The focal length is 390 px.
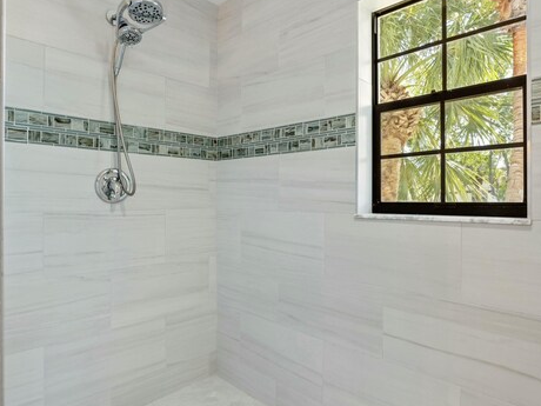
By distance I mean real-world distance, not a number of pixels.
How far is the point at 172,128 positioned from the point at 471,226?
62.3 inches

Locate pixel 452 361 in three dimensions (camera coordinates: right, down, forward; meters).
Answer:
(0.67, 0.58, 1.43)

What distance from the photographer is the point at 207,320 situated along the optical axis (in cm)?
236

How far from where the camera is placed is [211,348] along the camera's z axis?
93.8 inches

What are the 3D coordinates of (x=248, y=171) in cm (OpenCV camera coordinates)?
(-12, -18, 220)

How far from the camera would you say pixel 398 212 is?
65.7 inches

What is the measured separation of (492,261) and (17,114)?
6.41ft

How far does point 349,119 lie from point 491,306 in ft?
3.01

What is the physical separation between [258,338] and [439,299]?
1050 millimetres

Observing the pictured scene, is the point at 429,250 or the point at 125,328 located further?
the point at 125,328

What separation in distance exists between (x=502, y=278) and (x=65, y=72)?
1.99m

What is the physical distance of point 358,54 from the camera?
1.69 meters

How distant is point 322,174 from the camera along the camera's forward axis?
1.83 m

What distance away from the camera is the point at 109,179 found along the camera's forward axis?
1.92 metres

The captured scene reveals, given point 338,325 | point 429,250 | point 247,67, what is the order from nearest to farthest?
point 429,250
point 338,325
point 247,67

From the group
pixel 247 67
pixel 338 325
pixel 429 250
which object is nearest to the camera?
pixel 429 250

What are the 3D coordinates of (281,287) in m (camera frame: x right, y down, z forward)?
(0.06, 0.44, 2.01)

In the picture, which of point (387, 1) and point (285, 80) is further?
point (285, 80)

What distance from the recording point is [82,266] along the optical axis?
186 cm

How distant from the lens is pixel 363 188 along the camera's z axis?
1.72m

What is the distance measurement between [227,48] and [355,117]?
3.48ft

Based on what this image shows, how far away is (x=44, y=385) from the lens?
175cm
